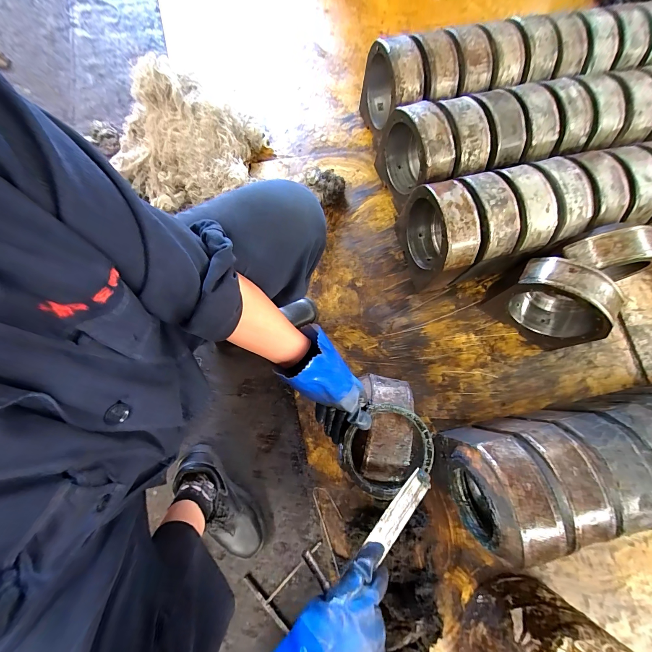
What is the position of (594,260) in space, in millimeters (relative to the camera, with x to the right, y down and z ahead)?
(608, -148, 660)

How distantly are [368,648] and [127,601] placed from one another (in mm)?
275

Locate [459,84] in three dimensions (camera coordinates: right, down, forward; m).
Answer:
(0.368, -0.667, 0.803)

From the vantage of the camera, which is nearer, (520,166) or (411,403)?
(411,403)

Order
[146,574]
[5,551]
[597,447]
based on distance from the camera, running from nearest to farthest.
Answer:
1. [5,551]
2. [146,574]
3. [597,447]

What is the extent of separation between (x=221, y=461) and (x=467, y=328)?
740mm

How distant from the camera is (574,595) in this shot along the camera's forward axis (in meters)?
0.680

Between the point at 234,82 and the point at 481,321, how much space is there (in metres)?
1.394

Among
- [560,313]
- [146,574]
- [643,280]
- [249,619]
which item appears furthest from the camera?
[643,280]

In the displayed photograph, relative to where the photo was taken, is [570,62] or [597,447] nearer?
[597,447]

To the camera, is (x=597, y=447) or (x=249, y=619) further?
(x=249, y=619)

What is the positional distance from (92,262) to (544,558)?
0.750m

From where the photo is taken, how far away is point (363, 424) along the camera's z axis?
1.626 ft

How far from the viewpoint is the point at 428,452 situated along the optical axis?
0.512 metres

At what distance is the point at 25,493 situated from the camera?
206 mm

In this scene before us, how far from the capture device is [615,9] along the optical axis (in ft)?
2.663

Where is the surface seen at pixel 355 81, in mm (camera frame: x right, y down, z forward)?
(106, -861, 1026)

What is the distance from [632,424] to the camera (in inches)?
22.27

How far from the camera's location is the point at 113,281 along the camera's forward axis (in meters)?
0.224

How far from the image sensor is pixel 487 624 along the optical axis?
59.9 centimetres

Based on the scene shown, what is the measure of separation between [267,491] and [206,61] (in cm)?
159.5

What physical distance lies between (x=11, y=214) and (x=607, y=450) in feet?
2.746

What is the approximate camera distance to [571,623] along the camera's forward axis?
524 millimetres
